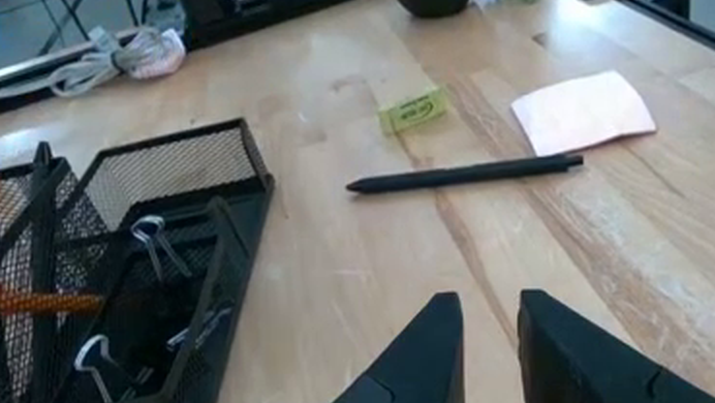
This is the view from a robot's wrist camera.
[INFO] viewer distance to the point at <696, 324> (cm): 25.0
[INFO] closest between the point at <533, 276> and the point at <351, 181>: point at <533, 276>
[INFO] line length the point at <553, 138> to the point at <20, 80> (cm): 64.5
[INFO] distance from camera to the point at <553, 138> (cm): 38.3
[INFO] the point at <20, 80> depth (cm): 76.6
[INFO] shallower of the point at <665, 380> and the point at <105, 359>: point at <665, 380>
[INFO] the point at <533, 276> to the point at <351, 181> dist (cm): 15.6
